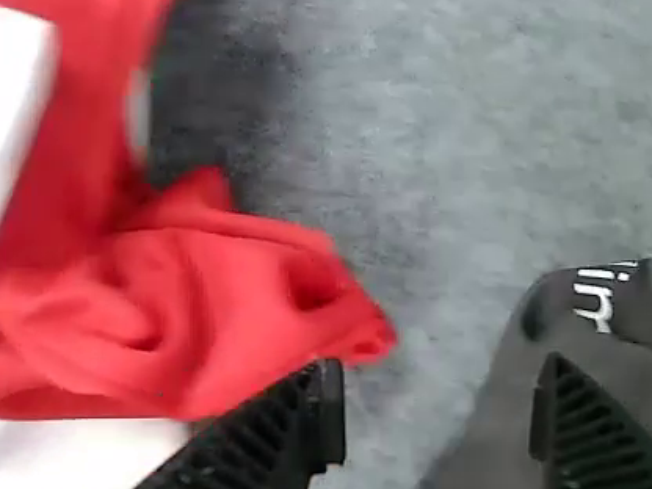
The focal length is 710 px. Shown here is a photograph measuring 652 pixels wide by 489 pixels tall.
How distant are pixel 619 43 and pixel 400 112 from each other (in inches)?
3.04

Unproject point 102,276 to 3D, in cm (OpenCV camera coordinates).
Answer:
(-5.0, 0.7, 16.4)

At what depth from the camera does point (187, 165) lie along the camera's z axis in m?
0.239

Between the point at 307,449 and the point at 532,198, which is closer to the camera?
the point at 307,449

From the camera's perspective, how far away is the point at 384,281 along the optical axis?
24.4 cm

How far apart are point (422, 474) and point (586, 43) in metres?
0.160

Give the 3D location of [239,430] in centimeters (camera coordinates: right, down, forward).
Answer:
(-1.3, 2.8, 10.7)

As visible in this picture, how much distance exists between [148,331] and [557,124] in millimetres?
154

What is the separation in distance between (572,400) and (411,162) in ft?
0.467

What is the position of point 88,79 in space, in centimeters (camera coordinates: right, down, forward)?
(-5.1, -3.5, 15.8)

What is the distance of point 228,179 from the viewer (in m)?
0.239

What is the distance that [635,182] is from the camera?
0.239 meters

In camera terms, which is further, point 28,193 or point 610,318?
point 610,318

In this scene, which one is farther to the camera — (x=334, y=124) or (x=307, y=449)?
(x=334, y=124)

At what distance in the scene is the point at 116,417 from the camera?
18.4 cm

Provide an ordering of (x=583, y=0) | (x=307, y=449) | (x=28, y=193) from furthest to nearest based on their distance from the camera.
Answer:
(x=583, y=0), (x=28, y=193), (x=307, y=449)

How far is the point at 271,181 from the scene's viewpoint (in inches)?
9.49

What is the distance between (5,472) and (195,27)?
0.144 meters

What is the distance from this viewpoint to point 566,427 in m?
0.102

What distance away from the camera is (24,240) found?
152 millimetres

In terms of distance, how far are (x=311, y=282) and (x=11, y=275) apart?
76 millimetres

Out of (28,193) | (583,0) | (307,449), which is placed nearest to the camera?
(307,449)

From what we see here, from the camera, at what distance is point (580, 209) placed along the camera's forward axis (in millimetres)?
240
